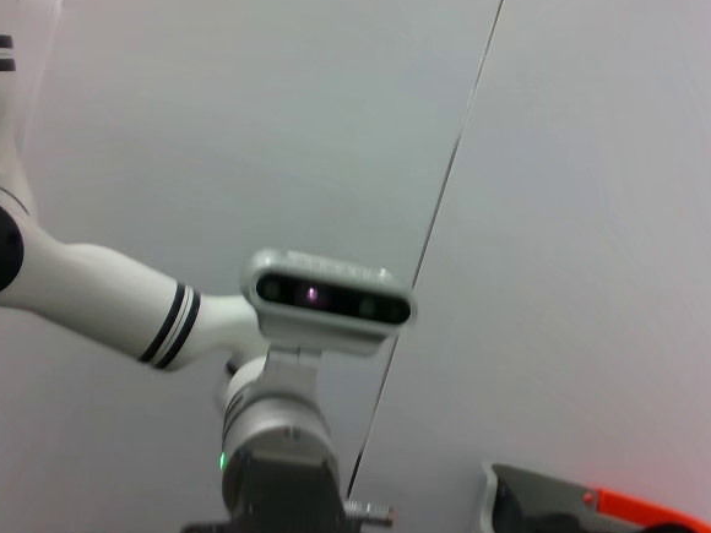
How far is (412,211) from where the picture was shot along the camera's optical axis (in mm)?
727

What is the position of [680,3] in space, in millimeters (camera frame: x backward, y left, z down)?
(-724, -316, -256)

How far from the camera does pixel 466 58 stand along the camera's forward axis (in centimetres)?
71.9

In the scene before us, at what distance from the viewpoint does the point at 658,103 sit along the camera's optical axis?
0.730m

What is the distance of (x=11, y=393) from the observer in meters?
0.717

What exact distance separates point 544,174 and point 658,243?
13.4 centimetres

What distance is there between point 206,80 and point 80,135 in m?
0.129

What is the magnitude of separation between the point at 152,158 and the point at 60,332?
0.188 meters

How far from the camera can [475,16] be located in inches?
28.22

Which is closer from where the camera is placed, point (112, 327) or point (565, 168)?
point (112, 327)

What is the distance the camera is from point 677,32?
2.382 ft

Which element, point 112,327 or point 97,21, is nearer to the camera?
point 112,327

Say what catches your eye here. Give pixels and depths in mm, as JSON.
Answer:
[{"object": "grey panelled wall", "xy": [581, 216], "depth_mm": 734}]

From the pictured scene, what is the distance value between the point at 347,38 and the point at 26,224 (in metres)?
0.389

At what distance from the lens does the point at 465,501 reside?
0.747 metres

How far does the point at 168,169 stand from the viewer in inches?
28.03

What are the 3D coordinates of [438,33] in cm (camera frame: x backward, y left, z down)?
(-71.6, -8.0, -22.4)
